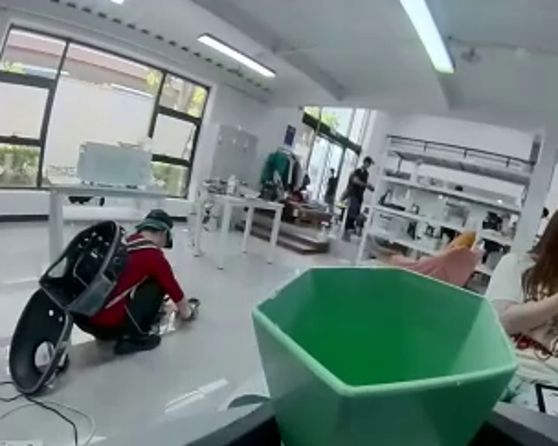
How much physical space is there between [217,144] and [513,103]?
179.68 inches

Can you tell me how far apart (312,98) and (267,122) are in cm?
120.2

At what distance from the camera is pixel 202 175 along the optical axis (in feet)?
16.932

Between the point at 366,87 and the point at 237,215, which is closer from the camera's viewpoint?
the point at 366,87

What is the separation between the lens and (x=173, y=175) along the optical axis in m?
5.213

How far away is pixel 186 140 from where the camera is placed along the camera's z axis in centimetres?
518.5

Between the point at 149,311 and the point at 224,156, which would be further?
the point at 224,156

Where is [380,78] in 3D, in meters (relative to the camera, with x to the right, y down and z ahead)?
(1.332, -2.147, 3.680)

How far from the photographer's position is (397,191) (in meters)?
3.577

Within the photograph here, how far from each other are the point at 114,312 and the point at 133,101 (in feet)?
13.299

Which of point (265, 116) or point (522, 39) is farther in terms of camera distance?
point (265, 116)

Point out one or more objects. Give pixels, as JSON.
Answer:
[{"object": "cup", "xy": [382, 371]}]

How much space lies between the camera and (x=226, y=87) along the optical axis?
5.070 meters

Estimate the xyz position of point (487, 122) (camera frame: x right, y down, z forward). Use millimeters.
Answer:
(2692, -1518, 3028)

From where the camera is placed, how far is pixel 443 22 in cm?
203.9

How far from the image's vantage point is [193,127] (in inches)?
205.16

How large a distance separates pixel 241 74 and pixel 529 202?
16.946ft

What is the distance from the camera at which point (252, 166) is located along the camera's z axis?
5.625m
